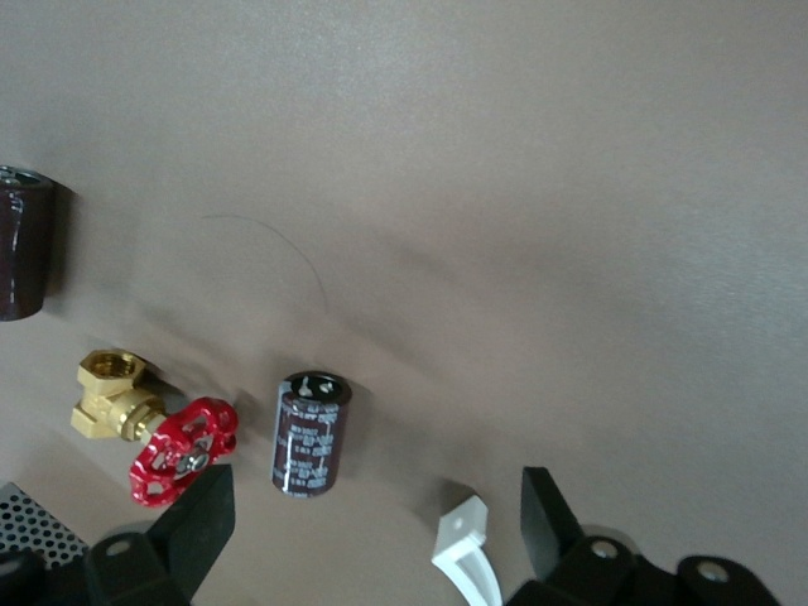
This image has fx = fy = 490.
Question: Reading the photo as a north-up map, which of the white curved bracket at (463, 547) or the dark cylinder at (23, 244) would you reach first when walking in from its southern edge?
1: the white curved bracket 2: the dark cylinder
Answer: 1: the white curved bracket

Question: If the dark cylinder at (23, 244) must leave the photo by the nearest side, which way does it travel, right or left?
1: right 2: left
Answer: 2: left

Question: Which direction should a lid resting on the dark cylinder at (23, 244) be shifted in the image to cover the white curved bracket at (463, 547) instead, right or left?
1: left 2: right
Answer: 2: right

